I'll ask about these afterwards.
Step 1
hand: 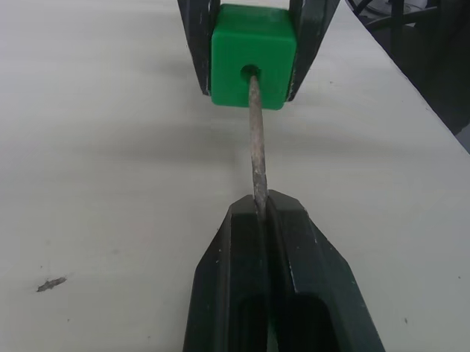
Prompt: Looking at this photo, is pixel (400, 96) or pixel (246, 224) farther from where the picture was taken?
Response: pixel (400, 96)

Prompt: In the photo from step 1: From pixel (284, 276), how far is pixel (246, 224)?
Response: around 0.6in

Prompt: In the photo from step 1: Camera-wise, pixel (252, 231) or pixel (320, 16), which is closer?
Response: pixel (252, 231)

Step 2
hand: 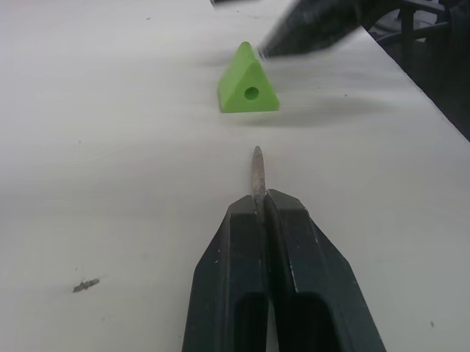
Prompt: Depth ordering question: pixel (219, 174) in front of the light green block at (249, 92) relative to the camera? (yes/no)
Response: yes

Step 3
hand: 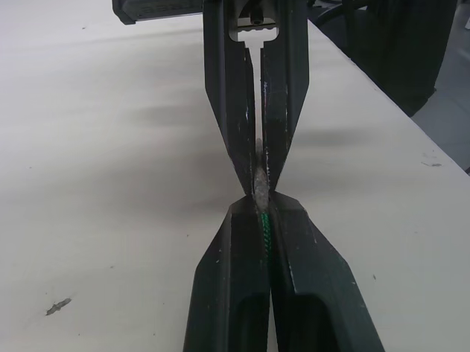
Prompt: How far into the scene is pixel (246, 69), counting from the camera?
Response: around 3.6in

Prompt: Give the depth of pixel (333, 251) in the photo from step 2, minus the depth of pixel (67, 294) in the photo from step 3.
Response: -1.4in

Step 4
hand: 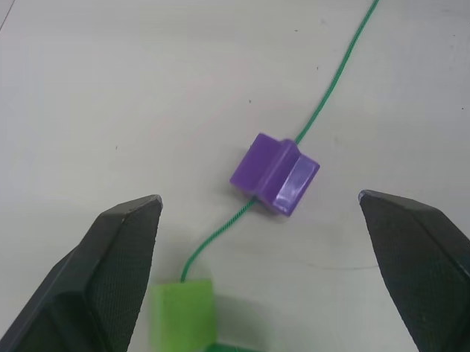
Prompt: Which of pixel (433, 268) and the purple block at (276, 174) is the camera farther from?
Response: the purple block at (276, 174)

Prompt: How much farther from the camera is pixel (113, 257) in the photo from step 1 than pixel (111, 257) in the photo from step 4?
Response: 1.2in

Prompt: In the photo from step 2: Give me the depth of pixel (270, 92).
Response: around 6.1in

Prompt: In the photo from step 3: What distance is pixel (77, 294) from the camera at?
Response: around 4.1in

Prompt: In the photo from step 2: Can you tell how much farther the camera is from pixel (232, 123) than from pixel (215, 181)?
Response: around 1.2in

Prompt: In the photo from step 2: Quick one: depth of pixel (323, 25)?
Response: around 5.0in

